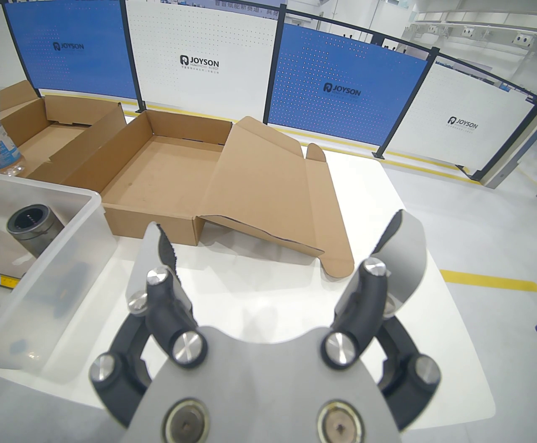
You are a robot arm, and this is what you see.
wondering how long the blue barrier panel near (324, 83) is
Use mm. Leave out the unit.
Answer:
1376
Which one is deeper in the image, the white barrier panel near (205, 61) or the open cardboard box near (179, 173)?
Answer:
white barrier panel
